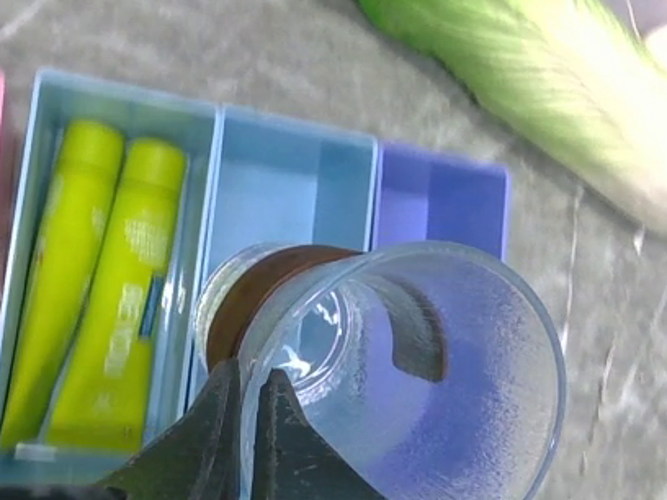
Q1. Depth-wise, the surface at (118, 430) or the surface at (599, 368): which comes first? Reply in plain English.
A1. It looks like the surface at (118, 430) is nearer.

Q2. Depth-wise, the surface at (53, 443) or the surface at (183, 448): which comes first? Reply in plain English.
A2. It looks like the surface at (183, 448) is nearer.

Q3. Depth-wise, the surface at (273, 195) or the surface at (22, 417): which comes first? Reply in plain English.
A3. It looks like the surface at (22, 417) is nearer.

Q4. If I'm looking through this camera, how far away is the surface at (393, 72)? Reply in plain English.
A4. The camera is 0.392 m from the surface at (393, 72).

